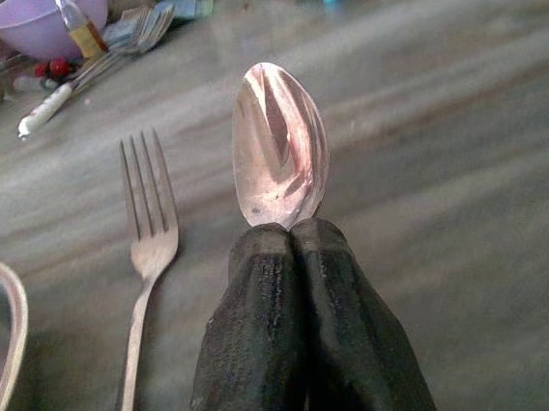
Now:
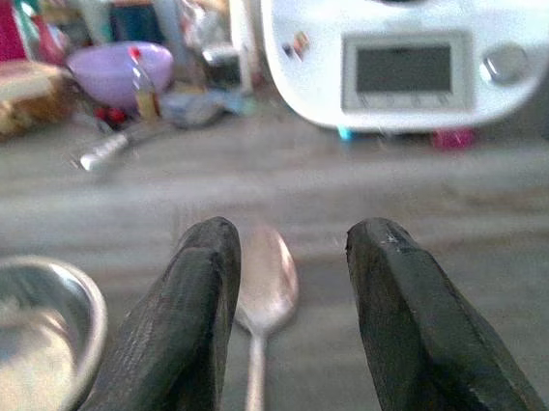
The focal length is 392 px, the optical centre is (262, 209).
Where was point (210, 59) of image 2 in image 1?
out of view
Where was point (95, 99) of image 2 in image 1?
[32, 57]
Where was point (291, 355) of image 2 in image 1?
hidden
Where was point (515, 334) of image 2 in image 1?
out of view
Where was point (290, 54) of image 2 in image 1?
out of view
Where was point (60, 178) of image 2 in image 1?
[5, 156]
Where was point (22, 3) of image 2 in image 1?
out of view
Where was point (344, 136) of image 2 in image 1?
out of view
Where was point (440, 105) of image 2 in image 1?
out of view
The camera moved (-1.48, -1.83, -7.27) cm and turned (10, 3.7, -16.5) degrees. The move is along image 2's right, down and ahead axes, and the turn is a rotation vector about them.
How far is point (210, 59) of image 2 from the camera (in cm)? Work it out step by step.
Same point in image 1: out of view, so can't triangulate
Estimated depth: about 54.8 cm
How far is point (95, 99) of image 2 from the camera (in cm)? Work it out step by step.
Same point in image 1: (32, 57)
Lens distortion: small
Corrected for the turn = (32, 57) rotated by (-10, -3.7, 16.5) degrees = (56, 67)
Parallax in x = 56 - 95 = -39 px
Pixels from centre = 56 - 262 = -206 px
Depth = (focal length * move right - pixels from centre * move ahead) / parallax = (392 * (-1.48) - (-206) * (-7.27)) / (-39) = (-580.16 - 1497.62) / (-39) = -2077.78 / (-39) = 53.3 cm
